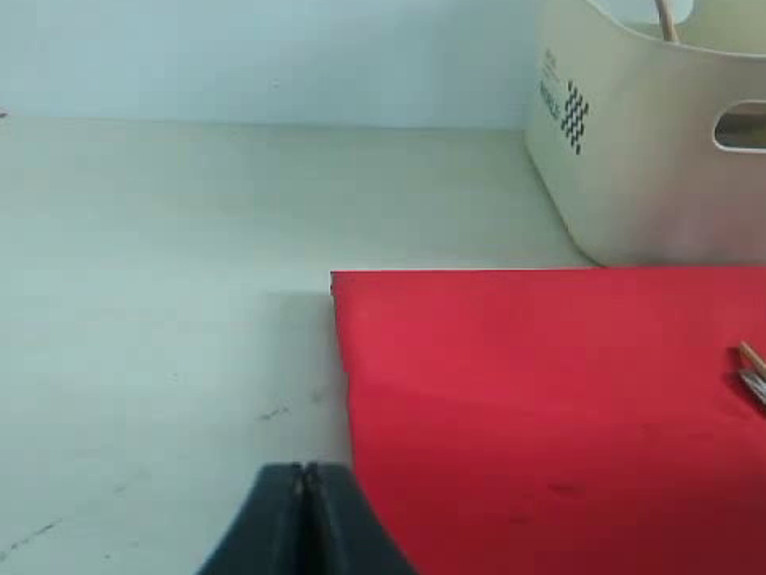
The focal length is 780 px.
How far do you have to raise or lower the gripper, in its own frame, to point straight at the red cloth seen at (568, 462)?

down: 0.112 meters

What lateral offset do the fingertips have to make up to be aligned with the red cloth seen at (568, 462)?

right: 0.115 meters

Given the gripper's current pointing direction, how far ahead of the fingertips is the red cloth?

approximately 0.200 meters

